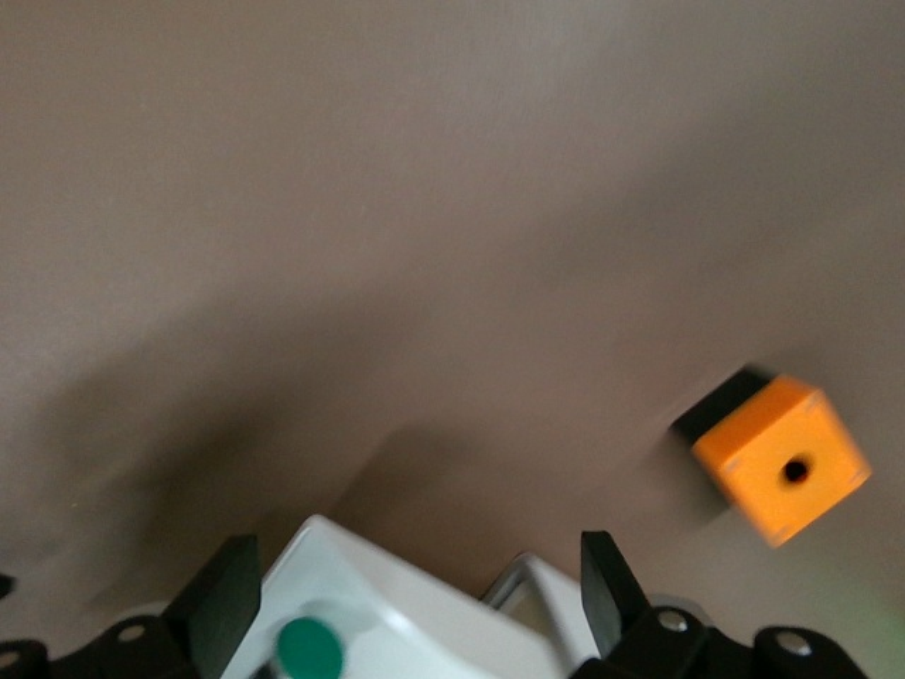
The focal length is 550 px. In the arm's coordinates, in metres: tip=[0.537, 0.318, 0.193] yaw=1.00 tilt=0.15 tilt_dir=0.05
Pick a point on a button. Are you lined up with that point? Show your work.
Button: pixel (311, 647)
Spot straight below the gripper: (408, 362)
Error right in the picture ≈ -0.055 m
Error up in the picture ≈ -0.118 m
Picture right, in the arm's axes = (cos(yaw), sin(yaw)) = (cos(1.00), sin(1.00)) = (0.540, 0.841)
Picture up, in the arm's axes = (-sin(yaw), cos(yaw)) = (-0.841, 0.540)
Move = error right × picture right + error up × picture up = -0.055 × (0.540, 0.841) + (-0.118) × (-0.841, 0.540) = (0.070, -0.110) m
Goal = tip + move = (0.537, 0.318) + (0.070, -0.110) = (0.607, 0.208) m
Distance to move = √(0.070² + (-0.110)²) = 0.130 m
Lined up (within 0.02 m)? 0.130 ≥ 0.02, so no
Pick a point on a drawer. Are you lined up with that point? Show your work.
Drawer: pixel (395, 608)
Spot straight below the gripper: (408, 362)
Error right in the picture ≈ -0.012 m
Error up in the picture ≈ -0.100 m
Picture right, in the arm's axes = (cos(yaw), sin(yaw)) = (cos(1.00), sin(1.00)) = (0.540, 0.841)
Picture up, in the arm's axes = (-sin(yaw), cos(yaw)) = (-0.841, 0.540)
Move = error right × picture right + error up × picture up = -0.012 × (0.540, 0.841) + (-0.100) × (-0.841, 0.540) = (0.078, -0.064) m
Goal = tip + move = (0.537, 0.318) + (0.078, -0.064) = (0.615, 0.254) m
Distance to move = √(0.078² + (-0.064)²) = 0.101 m
Lined up (within 0.02 m)? 0.101 ≥ 0.02, so no
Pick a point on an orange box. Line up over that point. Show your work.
Orange box: pixel (782, 461)
Spot straight below the gripper: (408, 362)
Error right in the picture ≈ 0.226 m
Error up in the picture ≈ -0.057 m
Picture right, in the arm's axes = (cos(yaw), sin(yaw)) = (cos(1.00), sin(1.00)) = (0.540, 0.841)
Picture up, in the arm's axes = (-sin(yaw), cos(yaw)) = (-0.841, 0.540)
Move = error right × picture right + error up × picture up = 0.226 × (0.540, 0.841) + (-0.057) × (-0.841, 0.540) = (0.170, 0.159) m
Goal = tip + move = (0.537, 0.318) + (0.170, 0.159) = (0.707, 0.477) m
Distance to move = √(0.170² + 0.159²) = 0.233 m
Already lined up (within 0.02 m)? 0.233 ≥ 0.02, so no
